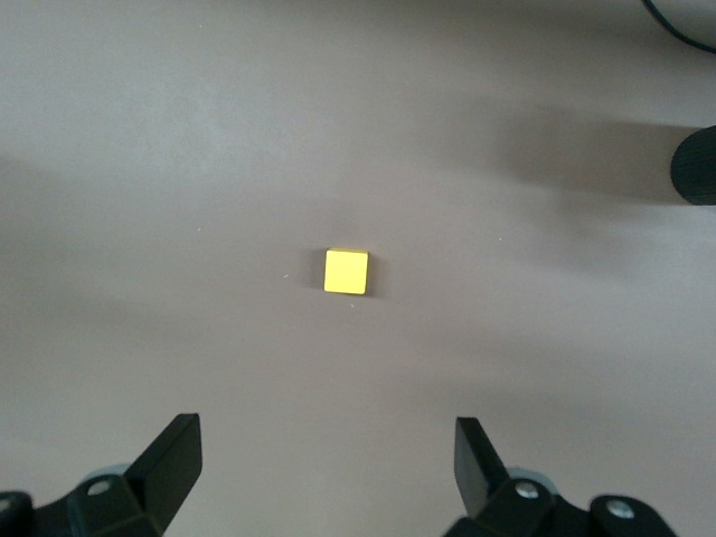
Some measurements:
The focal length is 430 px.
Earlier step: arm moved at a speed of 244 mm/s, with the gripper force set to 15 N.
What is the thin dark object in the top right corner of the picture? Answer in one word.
Cable
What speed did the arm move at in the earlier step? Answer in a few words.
244 mm/s
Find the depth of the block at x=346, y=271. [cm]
By my estimate, the block at x=346, y=271 is 52.4 centimeters from the camera.
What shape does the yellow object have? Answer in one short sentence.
It looks like a cube.
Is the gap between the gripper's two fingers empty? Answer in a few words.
Yes, it's empty.
